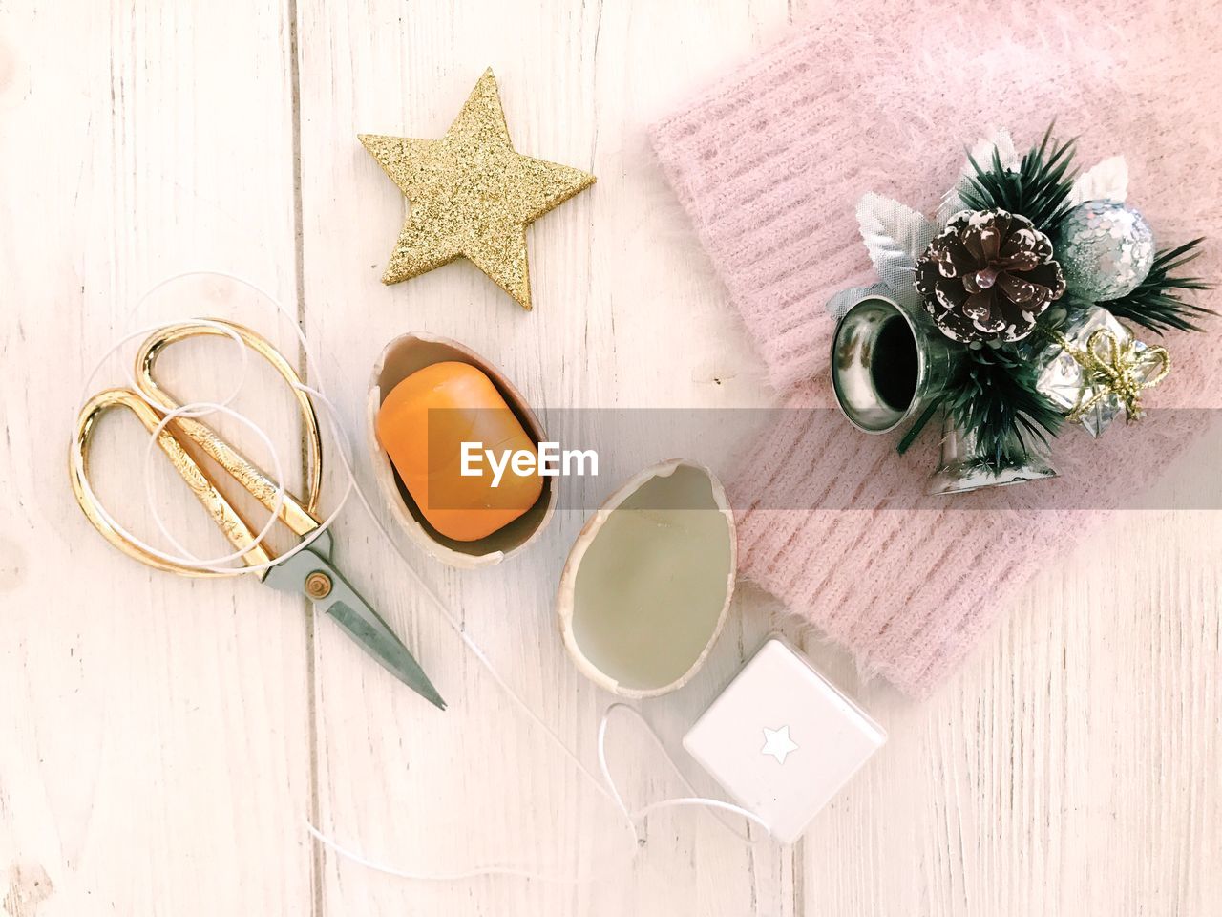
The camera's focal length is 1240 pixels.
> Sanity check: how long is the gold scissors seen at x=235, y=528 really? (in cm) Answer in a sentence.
The longest visible dimension of the gold scissors seen at x=235, y=528 is 10.5 cm.
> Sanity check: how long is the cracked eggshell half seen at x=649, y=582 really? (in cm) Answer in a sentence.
The longest visible dimension of the cracked eggshell half seen at x=649, y=582 is 5.7 cm.
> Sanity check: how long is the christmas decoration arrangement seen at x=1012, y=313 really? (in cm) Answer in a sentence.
The longest visible dimension of the christmas decoration arrangement seen at x=1012, y=313 is 8.4 cm.
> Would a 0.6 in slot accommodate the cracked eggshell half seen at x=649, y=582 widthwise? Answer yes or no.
no
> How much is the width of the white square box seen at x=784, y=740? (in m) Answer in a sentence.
A gripper closing on the white square box seen at x=784, y=740 needs an opening of about 0.036 m.
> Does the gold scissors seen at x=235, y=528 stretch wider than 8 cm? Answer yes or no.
no
